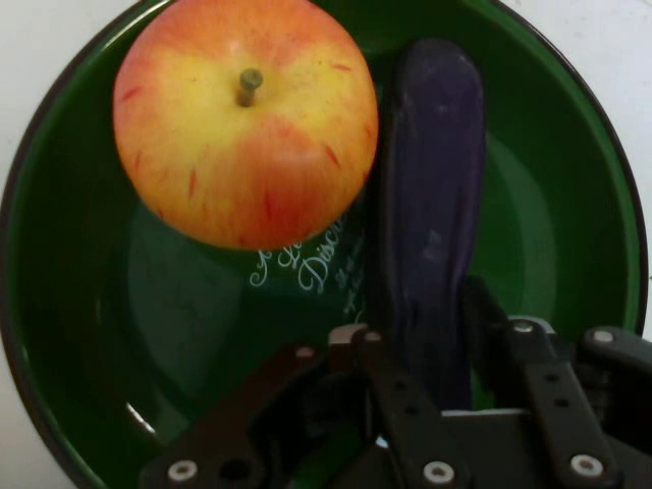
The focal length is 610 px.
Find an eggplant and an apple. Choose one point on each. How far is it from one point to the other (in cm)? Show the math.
Eggplant: pixel (429, 183), depth ≈ 19.9 cm
Apple: pixel (245, 122), depth ≈ 17.0 cm
Difference across the image ≈ 5.7 cm
Depth difference = 19.9 - 17.0 = 2.9 cm
Distance = √(difference across the image² + depth difference²) = √(5.7² + 2.9²) = 6.4 cm
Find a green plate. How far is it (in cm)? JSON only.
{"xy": [571, 255], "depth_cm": 23.5}
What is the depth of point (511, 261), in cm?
24.3
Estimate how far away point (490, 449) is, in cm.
10.7
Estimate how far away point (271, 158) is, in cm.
17.0
